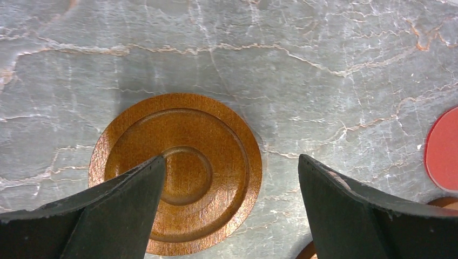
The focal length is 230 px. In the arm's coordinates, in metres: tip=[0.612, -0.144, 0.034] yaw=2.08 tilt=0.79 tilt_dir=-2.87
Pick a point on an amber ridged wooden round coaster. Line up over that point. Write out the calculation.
Amber ridged wooden round coaster: pixel (180, 126)
Going straight down, the gripper lands at: (226, 155)
Offset right in the image ≈ -0.030 m
Offset up in the image ≈ 0.020 m
Image right, in the arm's axes = (cos(yaw), sin(yaw)) = (cos(2.08), sin(2.08)) = (-0.487, 0.873)
Image up, in the arm's axes = (-sin(yaw), cos(yaw)) = (-0.873, -0.487)
Move = offset right · image right + offset up · image up = -0.030 · (-0.487, 0.873) + 0.020 · (-0.873, -0.487) = (-0.003, -0.036) m
New position = tip + move = (0.612, -0.144) + (-0.003, -0.036) = (0.609, -0.180) m
Length of the move = √((-0.003)² + (-0.036)²) = 0.036 m
Lined up already (within 0.02 m)? 0.036 ≥ 0.02, so no
